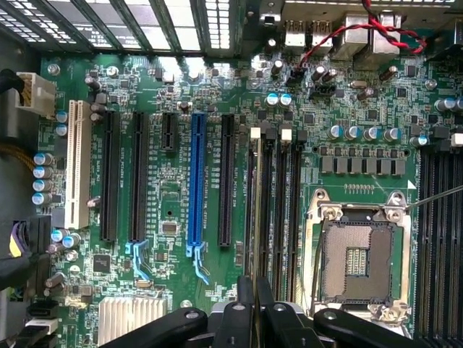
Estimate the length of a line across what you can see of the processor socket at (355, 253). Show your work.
Physical size ≈ 5.5 cm
Opposite edges: (354, 301), (357, 224)
Size in the image = √((357 − 354)² + (301 − 224)²) = 77 px
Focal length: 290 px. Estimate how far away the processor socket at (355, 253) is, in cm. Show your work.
Distance from the camera = focal length × physical size ÷ size in the image = 290 × 5.5 ÷ 77 = 20.7 cm
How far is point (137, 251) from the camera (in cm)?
19.0
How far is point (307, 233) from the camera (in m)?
0.20
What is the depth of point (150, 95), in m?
0.20
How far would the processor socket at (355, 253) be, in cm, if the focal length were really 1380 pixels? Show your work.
Distance from the camera = focal length × physical size ÷ size in the image = 1380 × 5.5 ÷ 77 = 98.6 cm
